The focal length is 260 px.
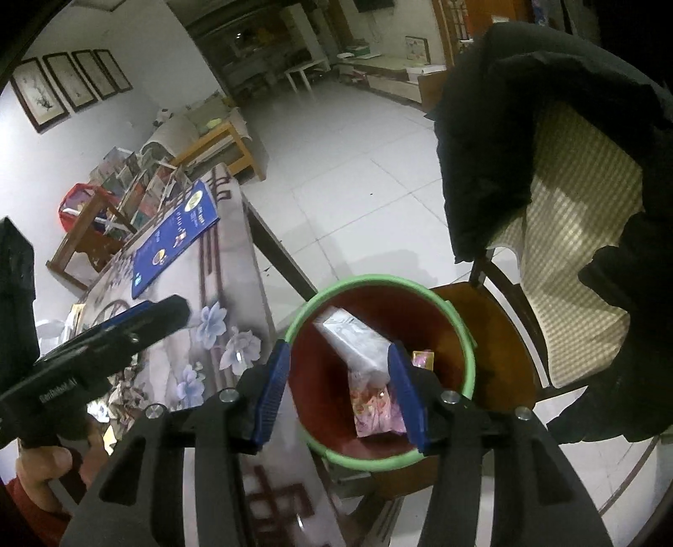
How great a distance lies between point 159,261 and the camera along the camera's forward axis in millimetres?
431

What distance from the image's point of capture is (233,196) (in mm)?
492

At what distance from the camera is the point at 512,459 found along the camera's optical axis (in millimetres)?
50

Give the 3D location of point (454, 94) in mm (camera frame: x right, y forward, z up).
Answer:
(167, 267, 270)

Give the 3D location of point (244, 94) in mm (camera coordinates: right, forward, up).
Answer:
(-1925, 4084, 3949)

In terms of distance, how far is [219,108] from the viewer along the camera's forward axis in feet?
8.133

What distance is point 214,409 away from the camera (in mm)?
69

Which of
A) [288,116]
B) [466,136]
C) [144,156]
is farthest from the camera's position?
[288,116]

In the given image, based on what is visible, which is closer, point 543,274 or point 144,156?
point 543,274

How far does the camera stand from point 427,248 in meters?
1.145

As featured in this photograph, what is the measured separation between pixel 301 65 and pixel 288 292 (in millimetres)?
4249

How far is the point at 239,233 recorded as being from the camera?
41.8 cm

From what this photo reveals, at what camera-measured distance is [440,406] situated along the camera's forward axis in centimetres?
7.3

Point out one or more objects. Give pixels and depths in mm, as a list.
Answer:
- bin (461, 337): 280 mm

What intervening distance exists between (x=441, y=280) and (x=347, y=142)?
4.735 feet

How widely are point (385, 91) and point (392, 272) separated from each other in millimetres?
2260

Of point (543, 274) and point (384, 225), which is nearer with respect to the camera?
point (543, 274)

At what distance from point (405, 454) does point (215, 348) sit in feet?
0.816
